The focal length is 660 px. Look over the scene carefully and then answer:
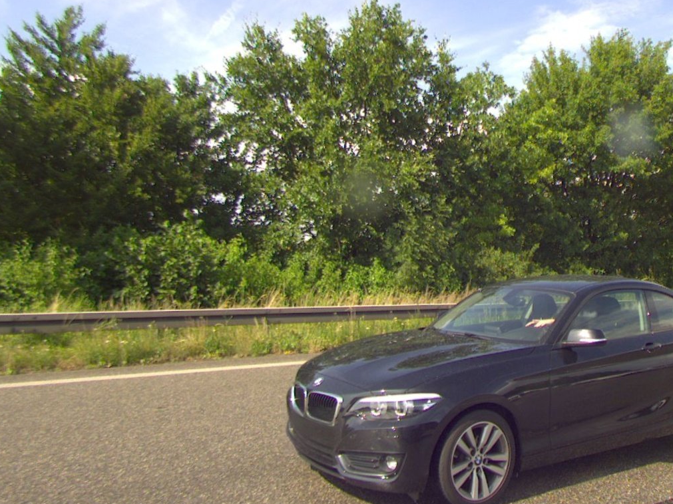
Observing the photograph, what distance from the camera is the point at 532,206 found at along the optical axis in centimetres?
2190

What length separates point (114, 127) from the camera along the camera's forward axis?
17614 mm

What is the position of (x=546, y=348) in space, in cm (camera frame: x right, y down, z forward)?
(146, 65, 444)

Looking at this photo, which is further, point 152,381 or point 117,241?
point 117,241

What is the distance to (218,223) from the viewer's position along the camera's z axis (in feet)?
64.1

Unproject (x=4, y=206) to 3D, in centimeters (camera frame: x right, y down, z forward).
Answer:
(-699, -92, 1537)

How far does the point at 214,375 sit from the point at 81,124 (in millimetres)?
9296

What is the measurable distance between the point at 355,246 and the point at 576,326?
16261 mm

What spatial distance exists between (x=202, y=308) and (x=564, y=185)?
1444 cm

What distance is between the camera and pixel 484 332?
16.5 ft

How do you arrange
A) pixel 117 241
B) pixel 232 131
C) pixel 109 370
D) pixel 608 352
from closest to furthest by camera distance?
1. pixel 608 352
2. pixel 109 370
3. pixel 117 241
4. pixel 232 131

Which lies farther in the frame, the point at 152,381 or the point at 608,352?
the point at 152,381

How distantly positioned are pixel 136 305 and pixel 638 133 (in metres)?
16.0

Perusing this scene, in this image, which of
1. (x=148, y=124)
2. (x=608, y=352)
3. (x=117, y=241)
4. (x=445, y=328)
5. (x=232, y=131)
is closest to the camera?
(x=608, y=352)

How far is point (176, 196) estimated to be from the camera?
17912 millimetres

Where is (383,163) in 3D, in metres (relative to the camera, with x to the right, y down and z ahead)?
(1.37, -2.41, 18.77)

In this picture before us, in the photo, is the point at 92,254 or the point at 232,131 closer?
the point at 92,254

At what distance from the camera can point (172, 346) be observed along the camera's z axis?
11553 mm

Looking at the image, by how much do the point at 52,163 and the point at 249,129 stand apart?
5.44 m

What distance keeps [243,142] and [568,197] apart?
37.0 feet

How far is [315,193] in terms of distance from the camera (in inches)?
720

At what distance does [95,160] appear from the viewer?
55.4ft

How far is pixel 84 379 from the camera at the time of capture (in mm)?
9158
